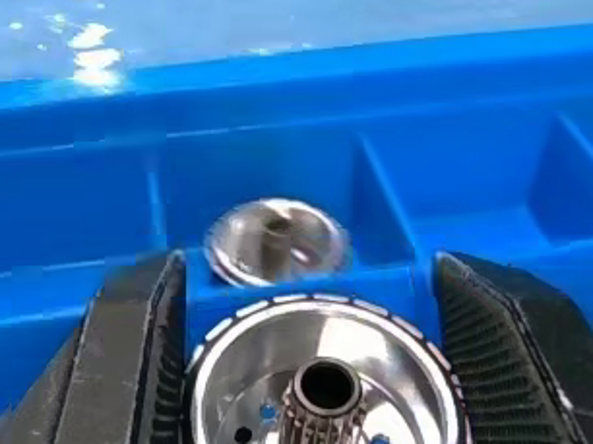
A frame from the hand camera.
Looking at this photo, what's the depth of the surface at 555,398? Measure in centimeters. Roughly is fine. Format: JSON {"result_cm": 7}
Depth of the surface at 216,144 from the viewer? Measure in centimeters. Roughly is fine. Format: JSON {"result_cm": 18}
How much farther from the camera is the surface at 225,14 than the surface at 126,443? Measure in centimeters. Roughly is fine. Format: JSON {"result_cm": 24}
please estimate depth for the surface at 466,384
Measure in centimeters. Roughly is fine. Format: JSON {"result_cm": 9}
From this vantage point, how far off is the surface at 574,348? Measure in centimeters. Roughly is fine. Format: JSON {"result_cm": 8}
From the camera's point of view, is the surface at 142,386 more than 16 cm away? Format: JSON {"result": false}
